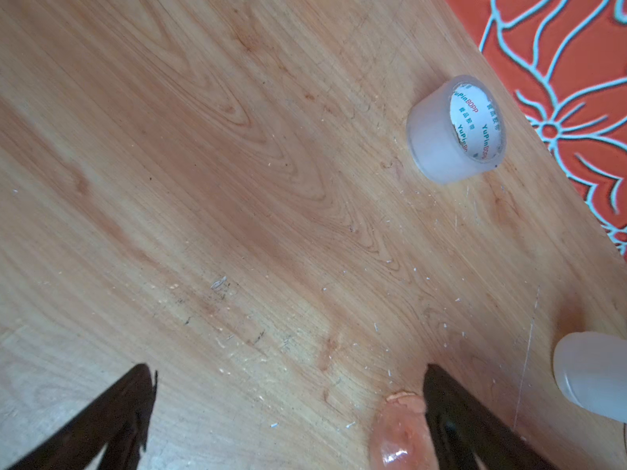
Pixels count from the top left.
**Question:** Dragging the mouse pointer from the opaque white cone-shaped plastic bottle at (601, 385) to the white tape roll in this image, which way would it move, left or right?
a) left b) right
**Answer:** a

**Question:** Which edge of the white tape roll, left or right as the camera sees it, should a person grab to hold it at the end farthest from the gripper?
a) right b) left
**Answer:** a

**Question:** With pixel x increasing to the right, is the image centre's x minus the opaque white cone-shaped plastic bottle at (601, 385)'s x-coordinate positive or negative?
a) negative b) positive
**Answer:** a

